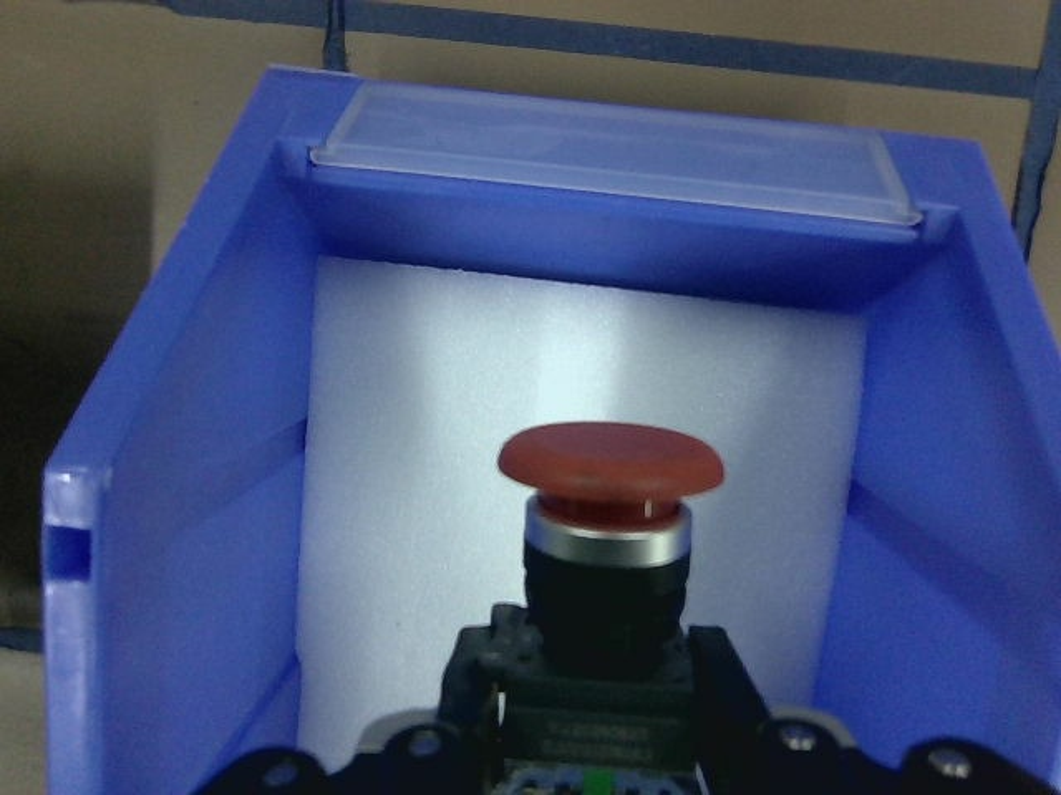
Input: Find the distance between the red-capped button and the camera.
A. 26.3 cm
B. 101.4 cm
C. 13.4 cm
D. 51.7 cm
Output: C
Input: what length is the red-capped button
A. 2.0 cm
B. 4.0 cm
C. 7.8 cm
Output: B
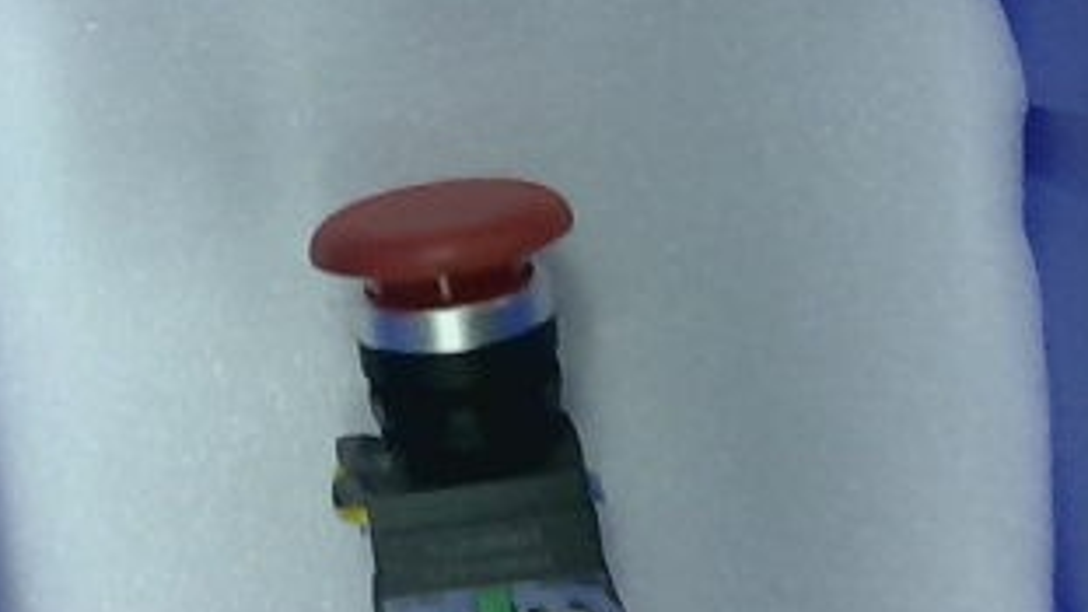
Input: Find the distance between the red-capped button and the camera.
A. 22.2 cm
B. 60.0 cm
C. 36.5 cm
Output: A
